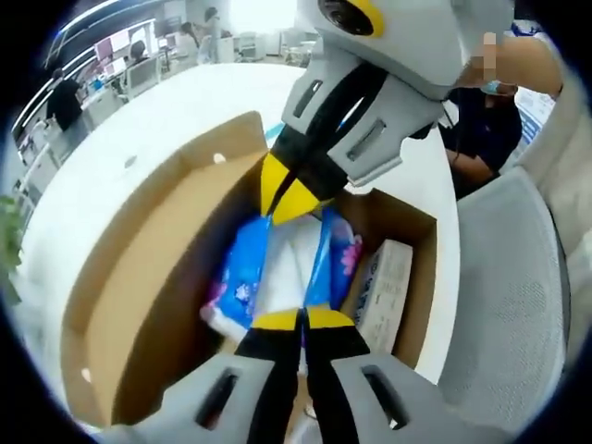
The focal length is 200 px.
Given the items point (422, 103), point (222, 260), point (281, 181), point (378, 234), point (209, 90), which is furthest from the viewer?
point (209, 90)

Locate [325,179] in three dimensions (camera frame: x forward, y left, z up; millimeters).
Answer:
(107, -12, 22)

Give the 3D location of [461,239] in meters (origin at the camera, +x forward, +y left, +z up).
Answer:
(0.255, -0.272, -0.032)

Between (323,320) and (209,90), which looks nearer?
(323,320)

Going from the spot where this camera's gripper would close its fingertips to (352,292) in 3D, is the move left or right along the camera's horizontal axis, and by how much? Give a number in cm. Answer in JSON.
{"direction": "right", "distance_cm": 4.9}

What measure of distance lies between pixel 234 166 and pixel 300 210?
0.082m

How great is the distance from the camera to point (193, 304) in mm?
119

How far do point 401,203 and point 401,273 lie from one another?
0.053 meters

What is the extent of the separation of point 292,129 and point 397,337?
0.158m

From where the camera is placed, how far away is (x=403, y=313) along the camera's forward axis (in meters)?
0.122

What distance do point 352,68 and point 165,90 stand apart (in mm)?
834

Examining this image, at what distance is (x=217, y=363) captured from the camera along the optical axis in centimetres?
4.9

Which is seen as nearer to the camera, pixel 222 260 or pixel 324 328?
pixel 324 328

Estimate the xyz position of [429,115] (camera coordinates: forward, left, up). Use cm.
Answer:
(6.8, -6.0, 5.0)

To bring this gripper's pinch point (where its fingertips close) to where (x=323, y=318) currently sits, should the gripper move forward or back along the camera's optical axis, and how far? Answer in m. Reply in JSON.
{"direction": "back", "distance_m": 0.035}

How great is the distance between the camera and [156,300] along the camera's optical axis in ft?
0.276

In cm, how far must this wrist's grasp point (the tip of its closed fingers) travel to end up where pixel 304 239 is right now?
4.6

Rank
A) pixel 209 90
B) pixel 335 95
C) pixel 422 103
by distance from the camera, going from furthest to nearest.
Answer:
pixel 209 90 > pixel 335 95 > pixel 422 103

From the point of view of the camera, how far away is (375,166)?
92mm

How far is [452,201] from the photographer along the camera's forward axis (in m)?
0.277

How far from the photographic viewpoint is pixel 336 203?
168 millimetres

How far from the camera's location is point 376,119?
3.31 inches

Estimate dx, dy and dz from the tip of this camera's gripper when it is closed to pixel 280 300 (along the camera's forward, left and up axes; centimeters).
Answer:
(0.4, 1.3, -0.5)

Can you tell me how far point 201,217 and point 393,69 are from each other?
5.40 inches

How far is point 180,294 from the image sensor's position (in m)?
0.104

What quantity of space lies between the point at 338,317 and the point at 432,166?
376 mm
